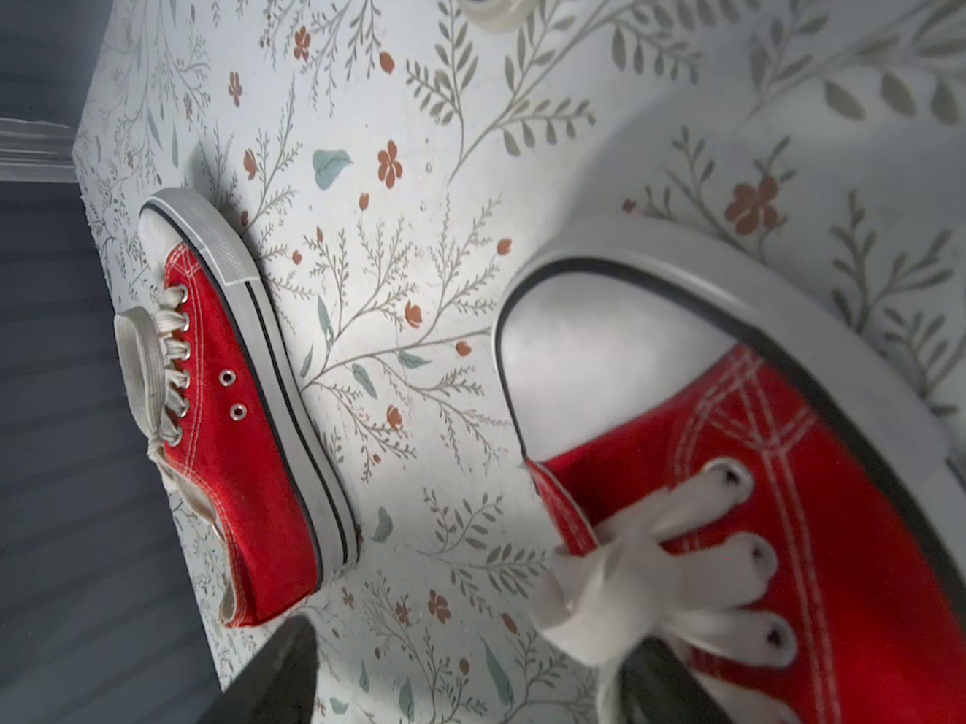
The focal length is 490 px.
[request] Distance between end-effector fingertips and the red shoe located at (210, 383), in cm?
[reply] roughly 22.6cm
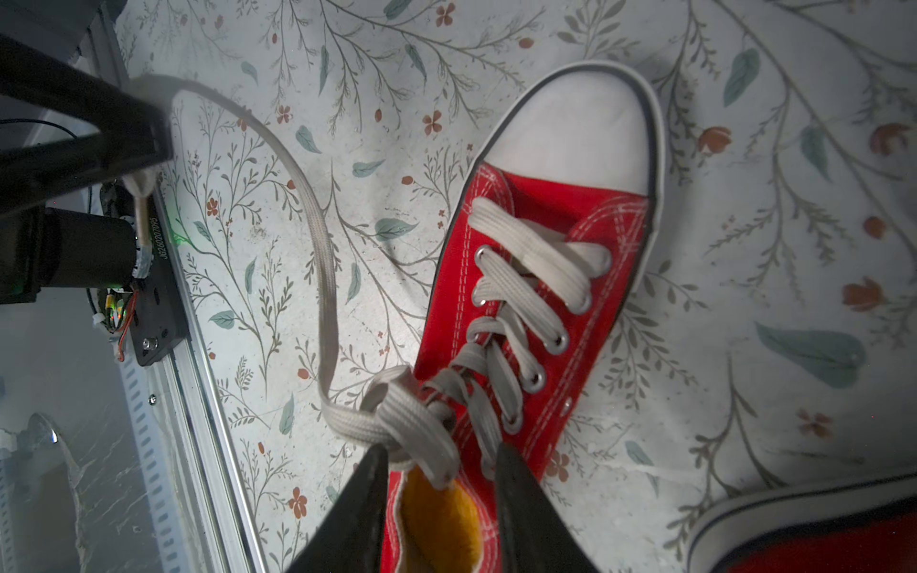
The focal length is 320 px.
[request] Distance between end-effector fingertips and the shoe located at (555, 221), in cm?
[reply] roughly 9.1cm
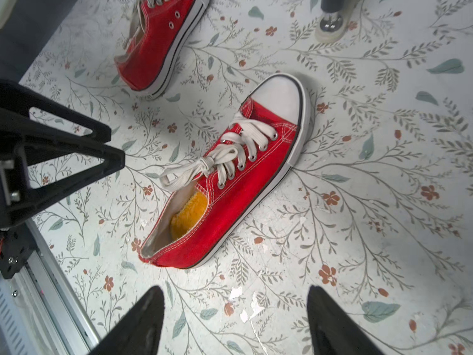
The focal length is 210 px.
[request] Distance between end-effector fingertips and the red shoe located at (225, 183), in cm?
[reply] roughly 12.4cm
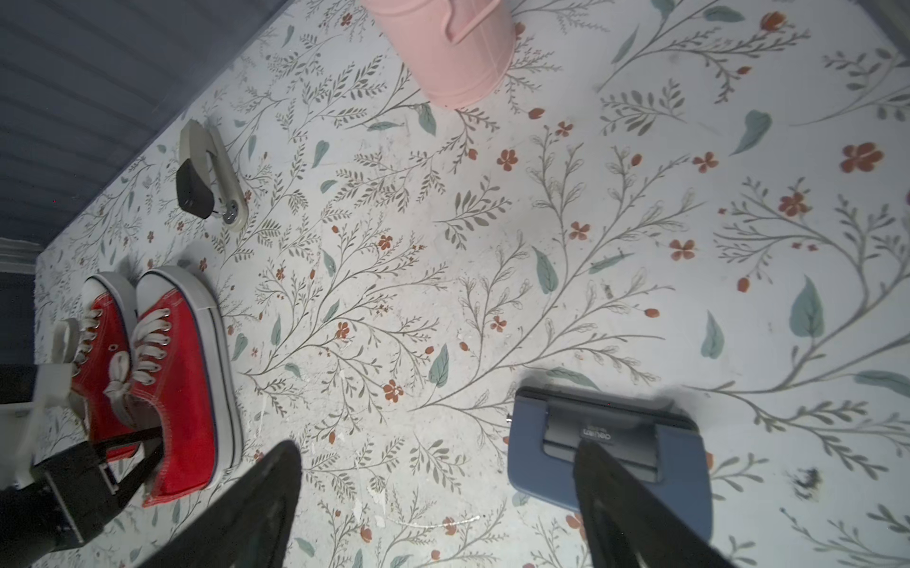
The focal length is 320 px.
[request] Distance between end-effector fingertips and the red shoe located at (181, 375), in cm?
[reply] roughly 36.4cm
